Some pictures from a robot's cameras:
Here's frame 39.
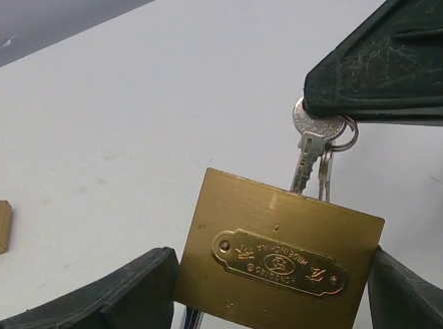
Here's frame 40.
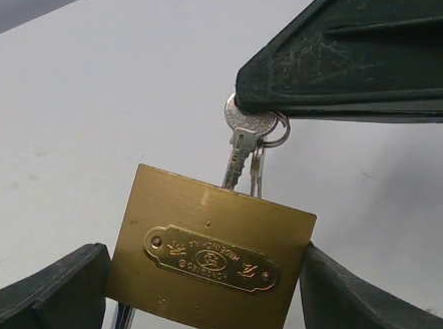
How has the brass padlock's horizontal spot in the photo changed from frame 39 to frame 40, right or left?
left
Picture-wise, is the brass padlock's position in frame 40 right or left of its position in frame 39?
left
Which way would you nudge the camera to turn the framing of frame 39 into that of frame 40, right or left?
right
